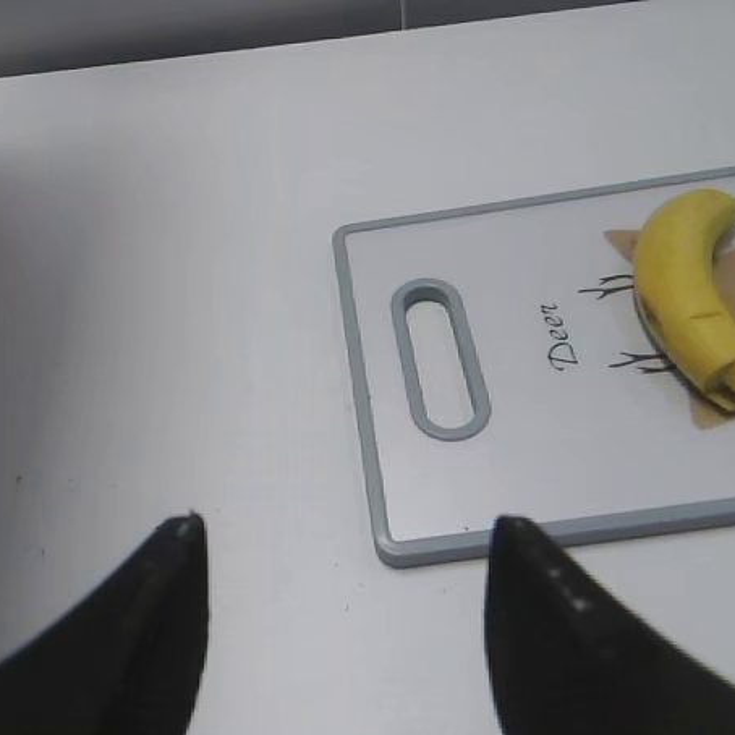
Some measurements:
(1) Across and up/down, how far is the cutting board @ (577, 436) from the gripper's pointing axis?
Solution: 0.113 meters right and 0.093 meters down
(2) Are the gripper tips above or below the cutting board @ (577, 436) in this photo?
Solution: below
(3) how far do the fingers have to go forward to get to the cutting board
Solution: 0.244 meters
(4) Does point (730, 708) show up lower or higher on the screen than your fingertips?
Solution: lower
